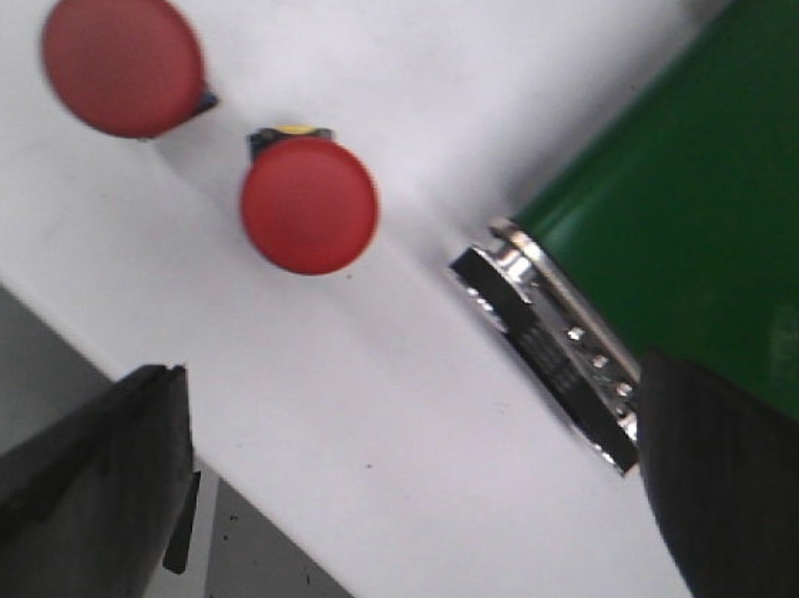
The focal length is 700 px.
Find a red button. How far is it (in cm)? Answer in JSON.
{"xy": [123, 64], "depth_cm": 17.4}
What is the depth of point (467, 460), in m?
0.304
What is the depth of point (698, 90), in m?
0.221
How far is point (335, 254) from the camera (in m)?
0.197
